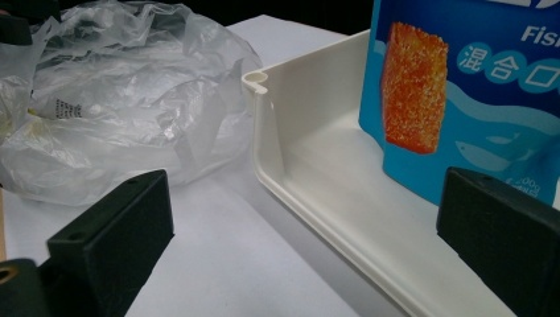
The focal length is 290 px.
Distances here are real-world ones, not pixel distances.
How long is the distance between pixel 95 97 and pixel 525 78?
16.08 inches

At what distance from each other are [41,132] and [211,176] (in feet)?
0.390

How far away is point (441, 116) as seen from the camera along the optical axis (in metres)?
0.177

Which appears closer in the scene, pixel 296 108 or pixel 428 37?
pixel 428 37

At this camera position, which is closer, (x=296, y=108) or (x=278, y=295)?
(x=278, y=295)

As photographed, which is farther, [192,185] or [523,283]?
[192,185]

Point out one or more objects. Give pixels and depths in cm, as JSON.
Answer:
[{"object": "pouch", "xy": [476, 85], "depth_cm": 15.4}]

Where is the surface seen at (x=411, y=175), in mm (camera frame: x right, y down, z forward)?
(98, 12, 212)

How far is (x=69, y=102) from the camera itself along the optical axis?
0.335 meters

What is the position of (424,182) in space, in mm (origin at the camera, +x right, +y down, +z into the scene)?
(104, 18, 205)

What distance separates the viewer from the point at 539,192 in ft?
0.548

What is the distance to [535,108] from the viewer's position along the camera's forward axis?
0.139 metres

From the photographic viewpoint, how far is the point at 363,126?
277 millimetres

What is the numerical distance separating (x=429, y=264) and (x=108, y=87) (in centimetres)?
40.3

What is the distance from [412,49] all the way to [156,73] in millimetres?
335

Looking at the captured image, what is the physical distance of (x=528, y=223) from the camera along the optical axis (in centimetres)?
6.4

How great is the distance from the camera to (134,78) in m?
0.387

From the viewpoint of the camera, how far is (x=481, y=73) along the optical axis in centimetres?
15.0
